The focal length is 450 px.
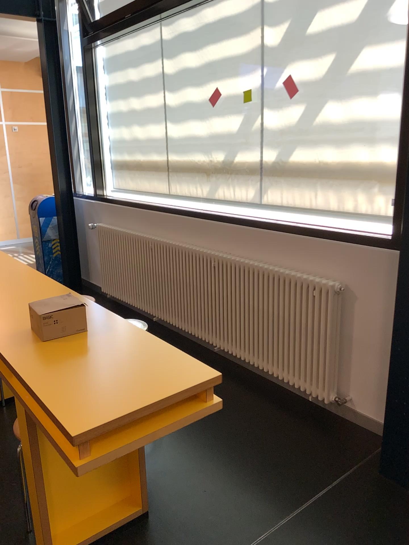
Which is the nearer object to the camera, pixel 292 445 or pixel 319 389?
pixel 292 445

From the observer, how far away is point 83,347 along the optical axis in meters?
1.65

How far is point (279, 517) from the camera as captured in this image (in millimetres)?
2004

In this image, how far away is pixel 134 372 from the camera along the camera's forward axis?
57.9 inches

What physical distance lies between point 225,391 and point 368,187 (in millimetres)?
1585

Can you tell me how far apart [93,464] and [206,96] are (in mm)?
2676

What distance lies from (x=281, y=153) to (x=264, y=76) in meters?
0.50

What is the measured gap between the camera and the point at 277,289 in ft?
9.44

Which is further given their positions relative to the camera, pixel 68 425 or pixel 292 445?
pixel 292 445

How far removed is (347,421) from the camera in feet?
8.72

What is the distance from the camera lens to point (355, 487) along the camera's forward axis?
2170 mm

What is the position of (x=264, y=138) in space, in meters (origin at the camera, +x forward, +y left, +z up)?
(3.11, -0.41, 0.88)

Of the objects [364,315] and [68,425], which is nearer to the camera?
[68,425]

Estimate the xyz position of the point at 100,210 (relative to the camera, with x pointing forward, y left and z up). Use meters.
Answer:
(4.68, 1.07, 0.57)

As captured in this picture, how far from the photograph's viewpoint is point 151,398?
132 cm

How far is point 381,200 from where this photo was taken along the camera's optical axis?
8.55 ft

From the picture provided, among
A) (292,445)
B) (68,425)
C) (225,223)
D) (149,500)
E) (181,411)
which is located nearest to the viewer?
(68,425)

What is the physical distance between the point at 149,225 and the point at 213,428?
6.68 ft

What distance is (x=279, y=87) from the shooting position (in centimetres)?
287

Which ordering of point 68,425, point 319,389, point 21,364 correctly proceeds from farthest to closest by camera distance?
point 319,389 > point 21,364 > point 68,425

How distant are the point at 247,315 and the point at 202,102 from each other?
5.33ft

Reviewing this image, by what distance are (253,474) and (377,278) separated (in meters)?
1.19

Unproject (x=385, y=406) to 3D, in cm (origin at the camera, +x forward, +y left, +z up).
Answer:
(232, -93, -72)
